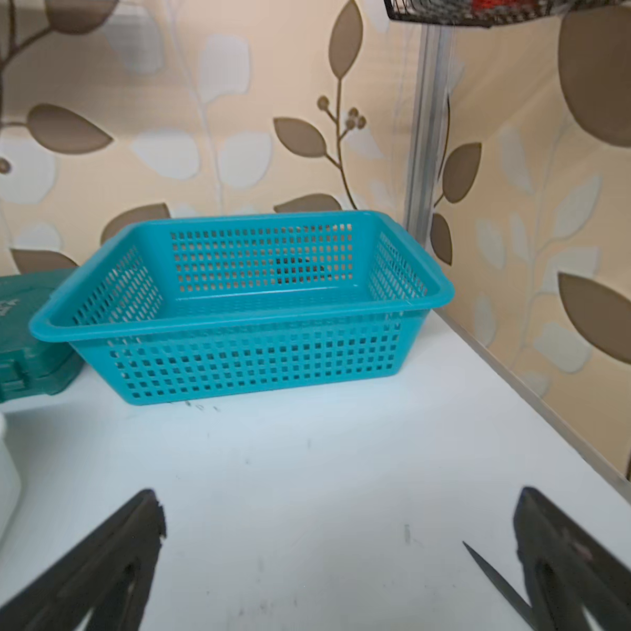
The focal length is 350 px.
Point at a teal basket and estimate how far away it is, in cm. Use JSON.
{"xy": [360, 285], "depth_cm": 53.7}
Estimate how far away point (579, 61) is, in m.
0.31
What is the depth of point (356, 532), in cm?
25.1
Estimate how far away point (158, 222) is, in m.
0.47
